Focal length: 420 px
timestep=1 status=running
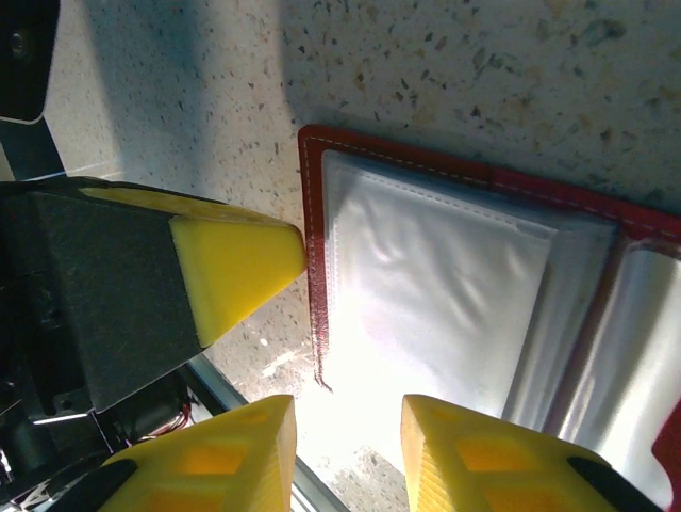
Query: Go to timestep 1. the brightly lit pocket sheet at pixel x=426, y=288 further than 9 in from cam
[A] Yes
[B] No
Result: B
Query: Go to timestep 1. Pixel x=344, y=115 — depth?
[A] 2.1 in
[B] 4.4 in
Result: B
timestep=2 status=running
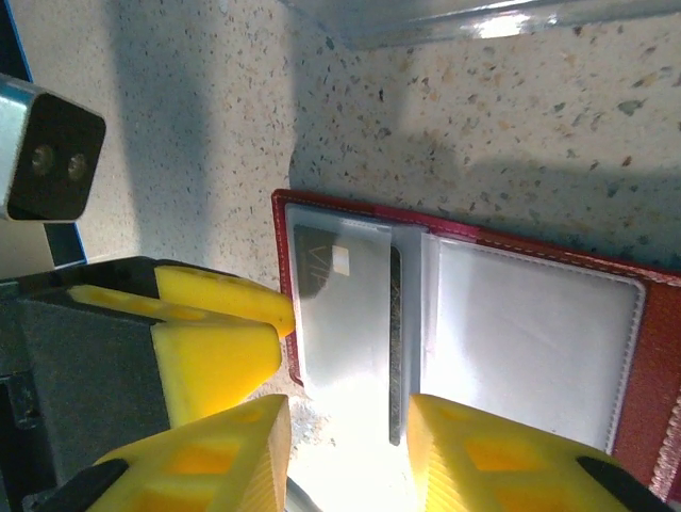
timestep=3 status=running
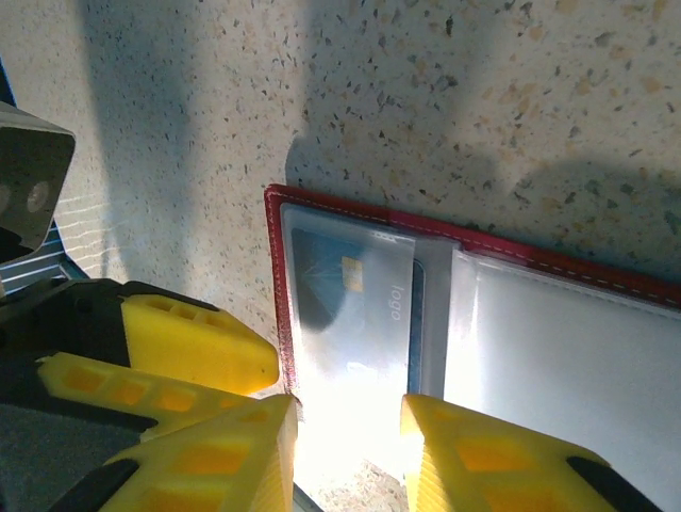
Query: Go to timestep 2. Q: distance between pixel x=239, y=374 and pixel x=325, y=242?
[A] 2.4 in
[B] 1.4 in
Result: A
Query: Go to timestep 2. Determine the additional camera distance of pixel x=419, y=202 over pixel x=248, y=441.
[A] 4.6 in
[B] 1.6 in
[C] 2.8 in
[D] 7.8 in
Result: C
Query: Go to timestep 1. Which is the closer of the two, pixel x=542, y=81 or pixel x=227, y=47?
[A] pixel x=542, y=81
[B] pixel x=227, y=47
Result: A
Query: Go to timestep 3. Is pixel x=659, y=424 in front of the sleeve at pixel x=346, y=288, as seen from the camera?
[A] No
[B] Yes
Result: B
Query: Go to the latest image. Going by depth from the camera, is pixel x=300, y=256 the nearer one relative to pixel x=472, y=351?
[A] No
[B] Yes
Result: A
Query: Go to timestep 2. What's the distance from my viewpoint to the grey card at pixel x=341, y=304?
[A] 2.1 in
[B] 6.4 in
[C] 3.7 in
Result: B
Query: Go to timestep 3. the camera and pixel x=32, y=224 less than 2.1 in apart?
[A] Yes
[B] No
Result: B
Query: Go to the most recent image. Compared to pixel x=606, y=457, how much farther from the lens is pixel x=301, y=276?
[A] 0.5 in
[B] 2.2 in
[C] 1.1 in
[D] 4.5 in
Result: B
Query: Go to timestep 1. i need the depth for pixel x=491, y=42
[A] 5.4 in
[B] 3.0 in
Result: B
